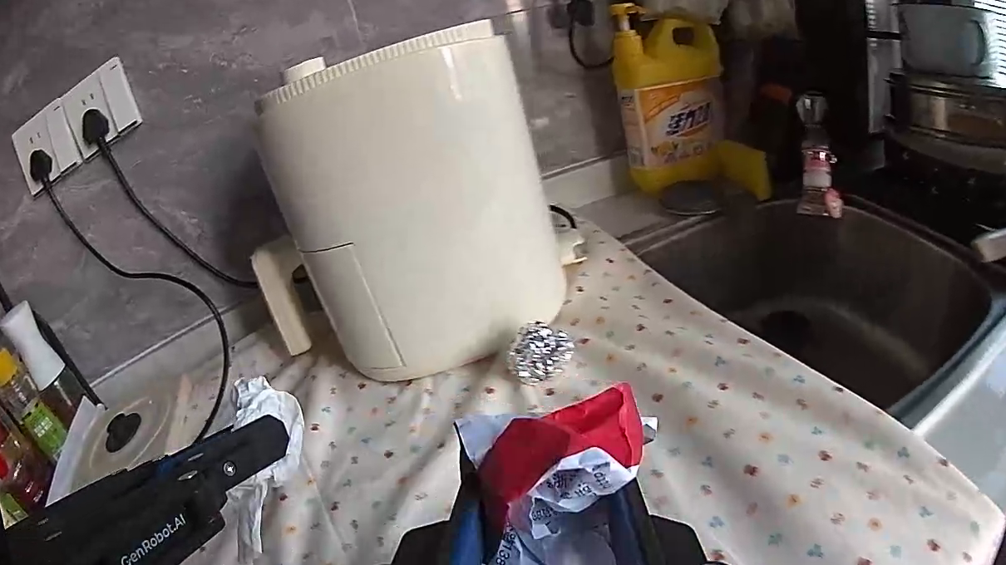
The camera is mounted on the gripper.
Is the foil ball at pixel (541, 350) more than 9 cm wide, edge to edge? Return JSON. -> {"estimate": false}
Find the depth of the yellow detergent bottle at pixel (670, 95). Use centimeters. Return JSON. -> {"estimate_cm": 53.2}
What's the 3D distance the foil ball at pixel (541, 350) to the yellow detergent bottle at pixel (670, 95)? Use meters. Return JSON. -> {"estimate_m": 0.377}
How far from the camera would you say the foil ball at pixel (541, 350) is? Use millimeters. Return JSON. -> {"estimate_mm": 359}
